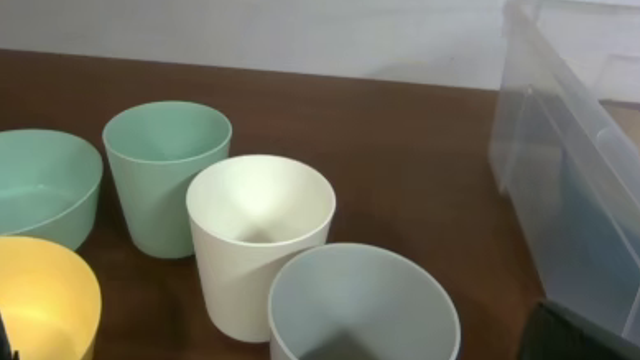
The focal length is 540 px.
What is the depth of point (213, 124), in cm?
35.5
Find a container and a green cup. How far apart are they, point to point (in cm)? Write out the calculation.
Container: at (637, 268), depth ≈ 21.7 cm
Green cup: at (165, 137), depth ≈ 37.2 cm
Difference across the image ≈ 23.1 cm
Depth difference = 37.2 - 21.7 = 15.5 cm
Distance = √(difference across the image² + depth difference²) = √(23.1² + 15.5²) = 27.8 cm
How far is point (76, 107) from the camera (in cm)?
53.0
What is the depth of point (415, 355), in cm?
23.9
